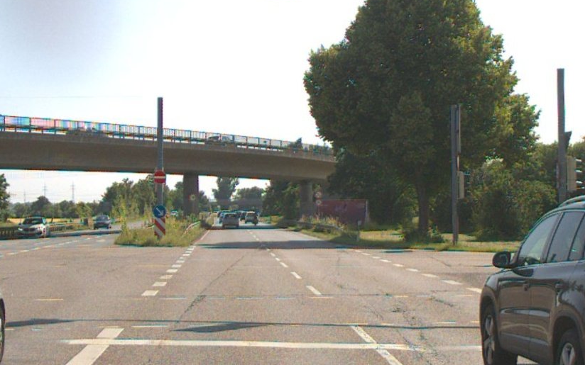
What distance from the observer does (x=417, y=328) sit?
15.7 meters

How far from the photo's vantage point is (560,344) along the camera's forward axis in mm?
9273

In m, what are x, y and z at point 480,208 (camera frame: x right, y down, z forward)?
(12.10, 1.57, 74.28)

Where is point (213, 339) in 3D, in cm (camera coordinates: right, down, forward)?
(-96, 180, 1375)

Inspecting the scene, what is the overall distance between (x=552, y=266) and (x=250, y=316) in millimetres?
7693

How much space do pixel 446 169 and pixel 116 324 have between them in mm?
50601

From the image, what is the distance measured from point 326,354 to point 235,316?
4.45 m

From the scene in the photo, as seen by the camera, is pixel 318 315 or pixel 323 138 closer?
pixel 318 315

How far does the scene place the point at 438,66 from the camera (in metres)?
60.8

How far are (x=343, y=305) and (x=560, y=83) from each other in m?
23.9

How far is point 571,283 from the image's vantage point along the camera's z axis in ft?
29.6

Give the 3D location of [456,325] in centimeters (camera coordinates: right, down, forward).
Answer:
(228, 190, 1599)

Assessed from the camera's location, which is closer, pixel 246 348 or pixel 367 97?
pixel 246 348

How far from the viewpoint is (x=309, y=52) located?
6313 centimetres

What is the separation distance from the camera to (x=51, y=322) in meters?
15.8

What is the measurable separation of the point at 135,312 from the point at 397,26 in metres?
45.5

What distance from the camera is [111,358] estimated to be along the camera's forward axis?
38.4 ft

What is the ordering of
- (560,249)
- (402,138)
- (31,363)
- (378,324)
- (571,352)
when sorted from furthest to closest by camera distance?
(402,138) → (378,324) → (31,363) → (560,249) → (571,352)

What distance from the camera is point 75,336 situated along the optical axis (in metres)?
14.0

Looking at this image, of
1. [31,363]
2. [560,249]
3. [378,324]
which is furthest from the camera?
[378,324]

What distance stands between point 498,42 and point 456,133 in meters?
10.2

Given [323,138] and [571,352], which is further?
[323,138]

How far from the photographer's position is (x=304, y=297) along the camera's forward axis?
69.2 feet
